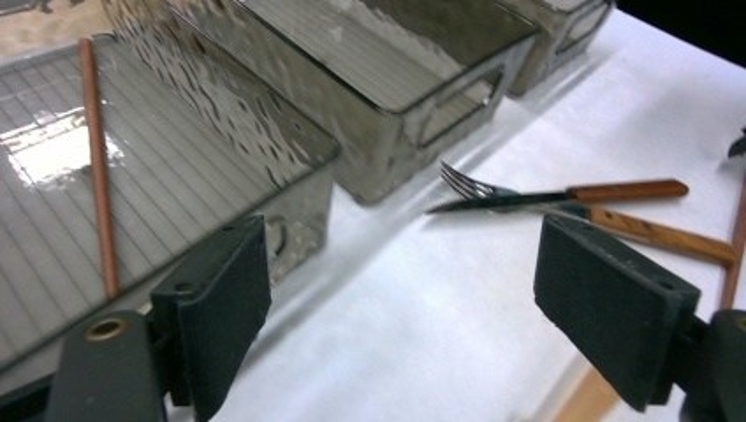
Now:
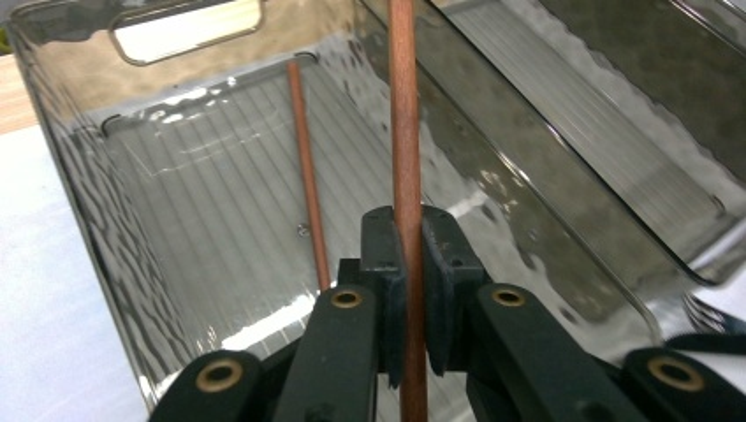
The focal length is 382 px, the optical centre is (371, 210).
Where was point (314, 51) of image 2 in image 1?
[111, 32]
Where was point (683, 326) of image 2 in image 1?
[457, 200]
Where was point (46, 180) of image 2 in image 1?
out of view
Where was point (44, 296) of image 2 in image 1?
out of view
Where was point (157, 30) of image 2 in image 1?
out of view
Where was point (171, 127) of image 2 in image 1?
out of view
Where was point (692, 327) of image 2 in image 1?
[465, 201]
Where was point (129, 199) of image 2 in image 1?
out of view
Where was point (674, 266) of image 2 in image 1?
[371, 108]
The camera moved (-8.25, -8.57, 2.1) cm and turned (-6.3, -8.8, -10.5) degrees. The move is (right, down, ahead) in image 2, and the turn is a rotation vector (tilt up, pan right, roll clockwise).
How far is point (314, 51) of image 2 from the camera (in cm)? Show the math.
Match in image 1: (111, 32)
Lens distortion: small
With the camera's turn undone = (111, 32) rotated by (6.3, 8.8, 10.5) degrees = (214, -44)
Disparity in x = 214 - 314 = -100 px
Pixels from centre = 214 - 371 = -157 px
Depth = (focal length × move right - pixels from centre × move ahead) / disparity = (382 × (-8.25) - (-157) × 2.1) / (-100) = (-3151.5 - (-329.7)) / (-100) = -2821.8 / (-100) = 28.2 cm
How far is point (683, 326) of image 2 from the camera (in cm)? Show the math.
Match in image 1: (457, 200)
Lens distortion: small
With the camera's turn undone = (457, 200) rotated by (6.3, 8.8, 10.5) degrees = (526, 179)
Disparity in x = 526 - 683 = -157 px
Pixels from centre = 526 - 371 = 155 px
Depth = (focal length × move right - pixels from centre × move ahead) / disparity = (382 × (-8.25) - 155 × 2.1) / (-157) = (-3151.5 - 325.5) / (-157) = -3477 / (-157) = 22.1 cm
